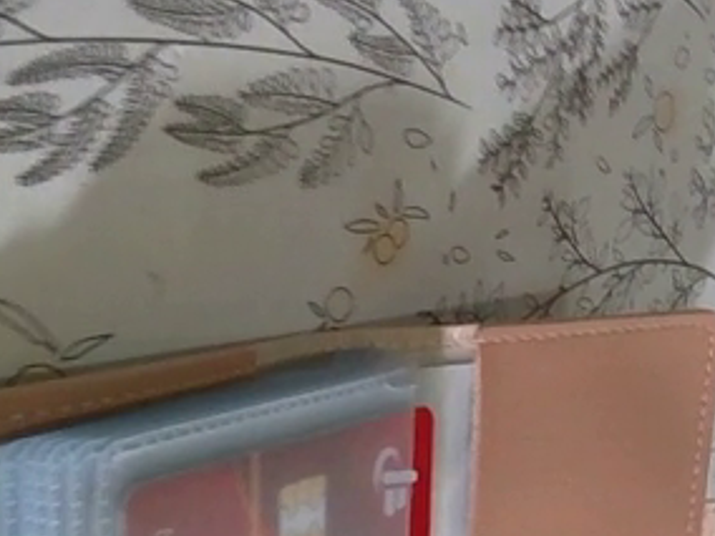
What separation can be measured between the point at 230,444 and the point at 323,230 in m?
0.043

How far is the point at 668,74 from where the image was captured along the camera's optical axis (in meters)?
0.224

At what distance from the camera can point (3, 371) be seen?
11.2 cm

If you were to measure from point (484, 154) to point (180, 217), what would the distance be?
67 millimetres

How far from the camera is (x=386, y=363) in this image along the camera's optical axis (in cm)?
14.3

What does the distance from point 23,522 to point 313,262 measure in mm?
60

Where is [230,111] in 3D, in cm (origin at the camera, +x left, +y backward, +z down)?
(1.7, -13.3, -2.1)

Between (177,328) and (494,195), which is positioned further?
(494,195)

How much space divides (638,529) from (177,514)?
0.439 ft

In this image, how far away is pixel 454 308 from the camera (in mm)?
174

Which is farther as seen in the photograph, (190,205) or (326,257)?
(326,257)

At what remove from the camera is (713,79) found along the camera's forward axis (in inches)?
9.49

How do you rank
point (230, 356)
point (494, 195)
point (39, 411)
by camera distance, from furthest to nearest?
point (494, 195) > point (230, 356) > point (39, 411)

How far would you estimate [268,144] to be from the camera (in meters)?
0.138

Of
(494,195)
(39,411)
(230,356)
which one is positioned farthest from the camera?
(494,195)

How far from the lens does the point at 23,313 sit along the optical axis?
0.113m

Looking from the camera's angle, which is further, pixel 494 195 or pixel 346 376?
pixel 494 195

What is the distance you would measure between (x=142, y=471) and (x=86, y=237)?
30 mm

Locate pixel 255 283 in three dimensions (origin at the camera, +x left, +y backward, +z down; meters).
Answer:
(0.015, -0.139, 0.002)

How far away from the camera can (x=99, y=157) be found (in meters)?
0.119

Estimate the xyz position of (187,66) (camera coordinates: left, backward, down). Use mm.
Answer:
(22, -127, -25)

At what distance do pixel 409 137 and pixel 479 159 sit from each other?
0.020 m

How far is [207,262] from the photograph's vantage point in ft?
0.435
